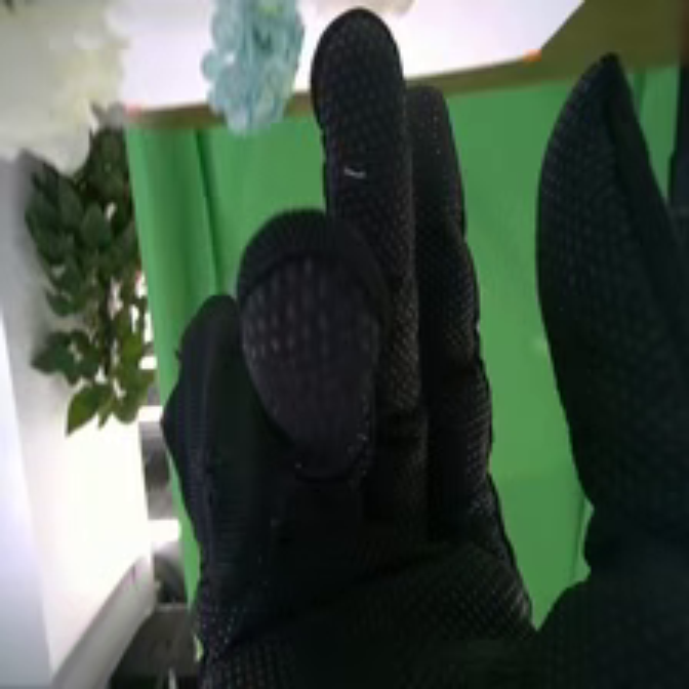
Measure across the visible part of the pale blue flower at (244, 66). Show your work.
Physical span ~ 3.6 cm
Opposite edges: (204, 66), (296, 66)
Span in the image = 296 - 204 = 92 px
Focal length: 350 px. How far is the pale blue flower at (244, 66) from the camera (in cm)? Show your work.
Distance from the camera = focal length * physical span / span in the image = 350 * 3.6 / 92 = 13.7 cm
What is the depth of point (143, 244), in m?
1.150
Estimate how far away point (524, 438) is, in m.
1.182
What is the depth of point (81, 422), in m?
2.376
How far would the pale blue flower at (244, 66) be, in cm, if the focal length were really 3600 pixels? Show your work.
Distance from the camera = focal length * physical span / span in the image = 3600 * 3.6 / 92 = 140.9 cm
